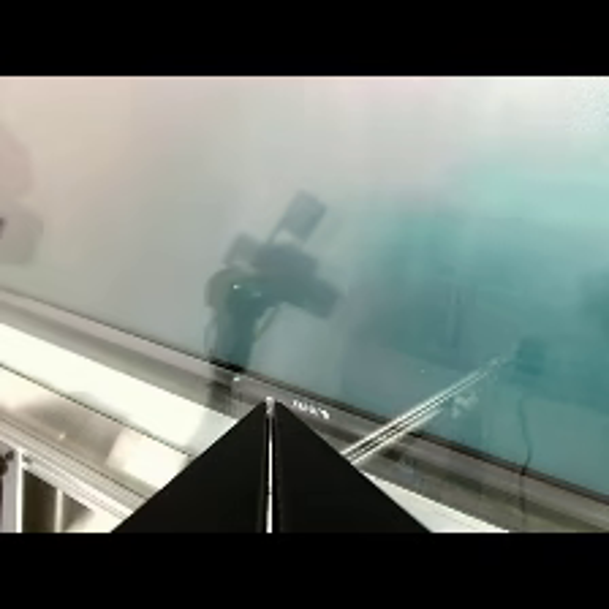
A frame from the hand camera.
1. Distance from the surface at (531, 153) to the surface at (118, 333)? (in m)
0.331
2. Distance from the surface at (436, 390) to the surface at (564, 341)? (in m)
0.072
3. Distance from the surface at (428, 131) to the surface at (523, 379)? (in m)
0.137
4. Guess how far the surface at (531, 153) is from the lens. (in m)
0.297
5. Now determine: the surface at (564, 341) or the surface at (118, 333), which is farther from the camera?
surface at (118, 333)
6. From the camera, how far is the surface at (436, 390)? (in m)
0.346
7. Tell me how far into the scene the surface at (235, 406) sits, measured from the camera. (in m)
0.437
